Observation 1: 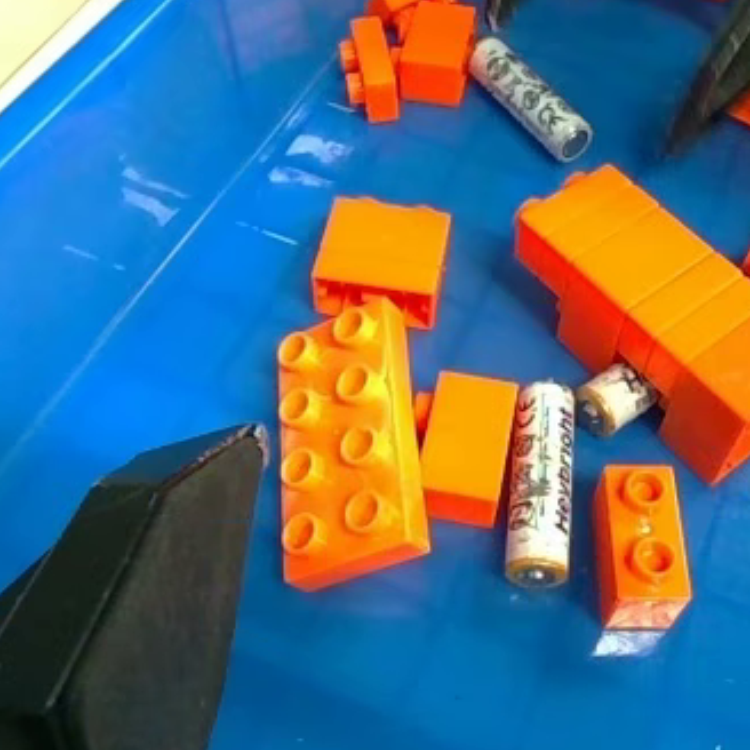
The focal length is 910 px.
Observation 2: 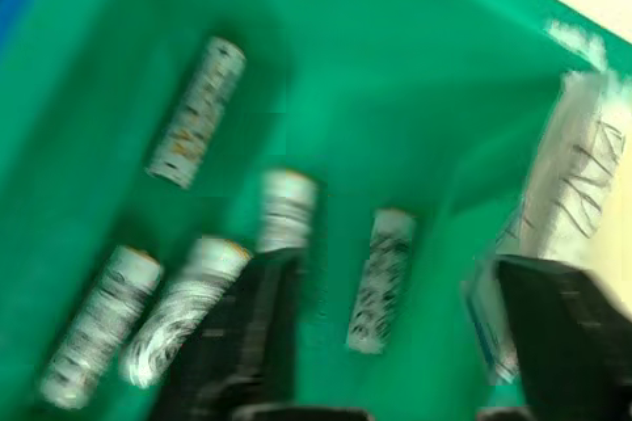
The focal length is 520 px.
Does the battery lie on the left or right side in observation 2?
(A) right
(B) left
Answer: (B)
